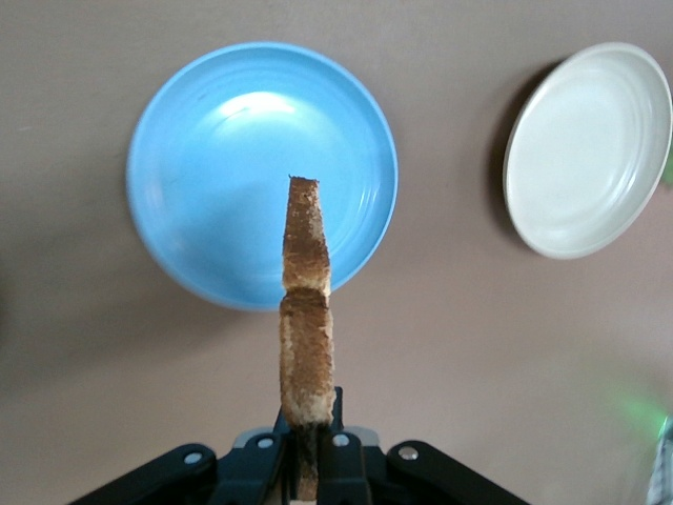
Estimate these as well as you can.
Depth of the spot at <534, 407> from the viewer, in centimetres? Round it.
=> Roughly 53 centimetres.
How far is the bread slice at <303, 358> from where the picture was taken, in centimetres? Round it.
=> I'd estimate 11 centimetres.
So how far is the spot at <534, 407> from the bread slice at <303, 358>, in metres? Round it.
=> Estimated: 0.52 metres.
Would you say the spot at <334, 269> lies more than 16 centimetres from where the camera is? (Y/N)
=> Y
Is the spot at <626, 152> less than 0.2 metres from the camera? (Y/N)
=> N
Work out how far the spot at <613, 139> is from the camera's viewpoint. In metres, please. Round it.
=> Maybe 0.41 metres.
